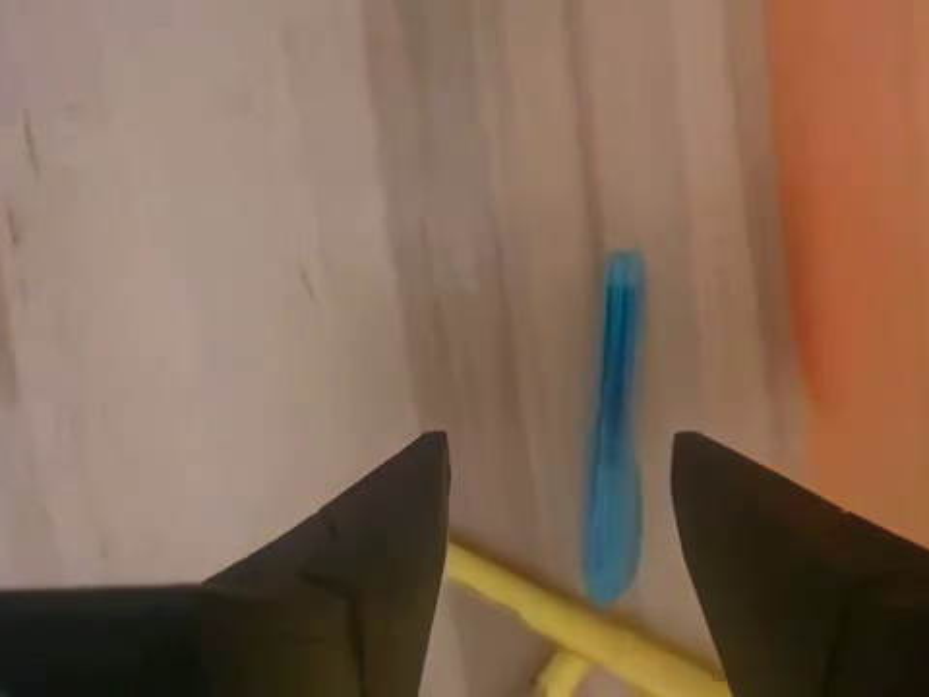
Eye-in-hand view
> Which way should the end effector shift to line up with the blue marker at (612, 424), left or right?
right
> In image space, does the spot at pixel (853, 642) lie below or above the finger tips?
below
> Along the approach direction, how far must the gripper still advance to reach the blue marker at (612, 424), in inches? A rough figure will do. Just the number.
2
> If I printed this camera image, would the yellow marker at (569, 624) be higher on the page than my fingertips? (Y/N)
N
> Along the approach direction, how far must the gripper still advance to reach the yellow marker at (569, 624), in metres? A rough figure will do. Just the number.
0.04
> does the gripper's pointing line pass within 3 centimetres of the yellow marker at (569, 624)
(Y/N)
N
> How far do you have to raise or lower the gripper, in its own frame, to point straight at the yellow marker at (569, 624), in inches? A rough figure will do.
down by 3
